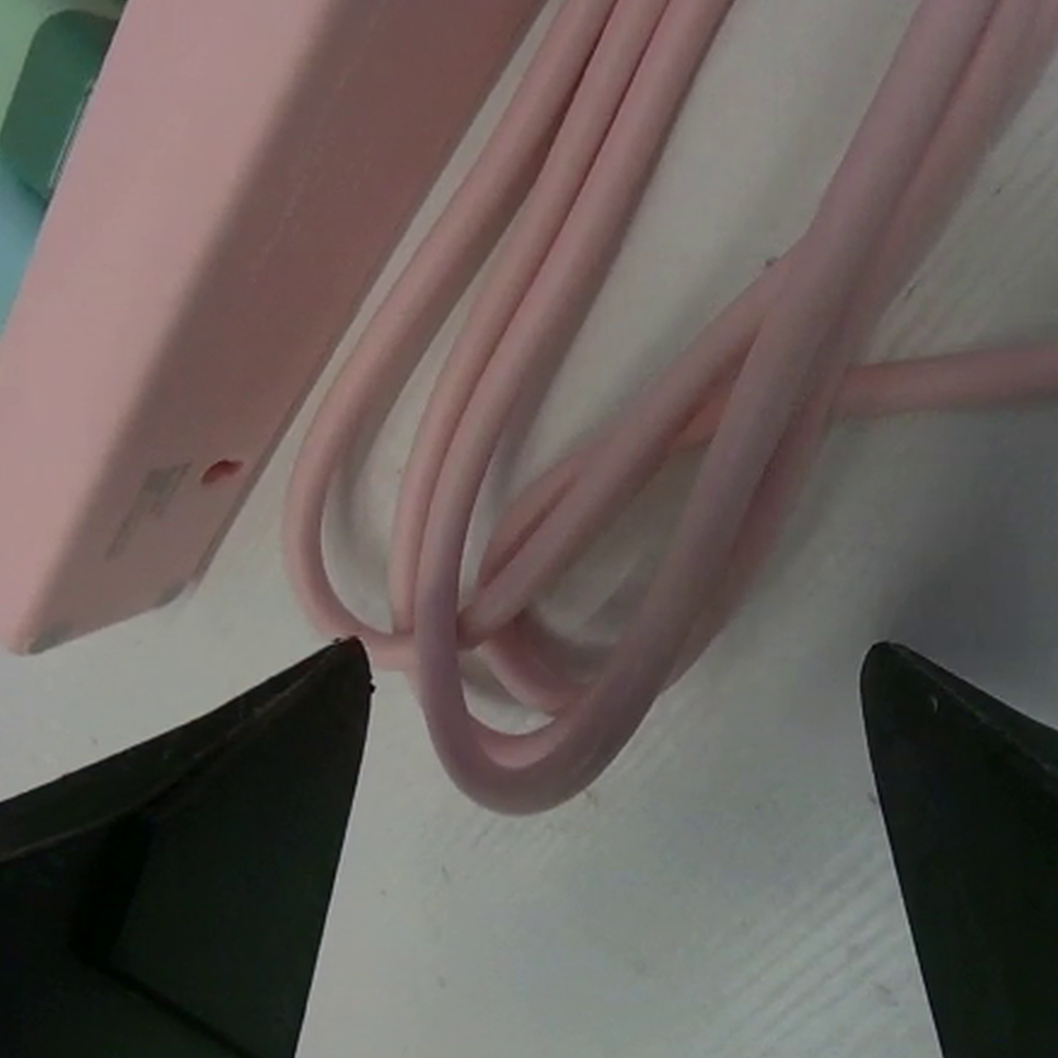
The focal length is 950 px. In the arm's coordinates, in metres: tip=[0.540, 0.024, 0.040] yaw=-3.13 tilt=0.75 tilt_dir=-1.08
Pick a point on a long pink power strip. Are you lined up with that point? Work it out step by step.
Long pink power strip: pixel (194, 252)
Spot straight below the gripper: (614, 670)
Error right in the picture: about -0.060 m
Error up in the picture: about 0.064 m
Picture right, in the arm's axes = (cos(yaw), sin(yaw)) = (cos(-3.13), sin(-3.13)) = (-1.000, -0.012)
Picture up, in the arm's axes = (-sin(yaw), cos(yaw)) = (0.012, -1.000)
Move = error right * picture right + error up * picture up = -0.060 * (-1.000, -0.012) + 0.064 * (0.012, -1.000) = (0.061, -0.063) m
Target = tip + move = (0.540, 0.024) + (0.061, -0.063) = (0.601, -0.039) m
Distance to move = sqrt(0.061^2 + (-0.063)^2) = 0.088 m
Lined up (within 0.02 m)? 0.088 >= 0.02, so no
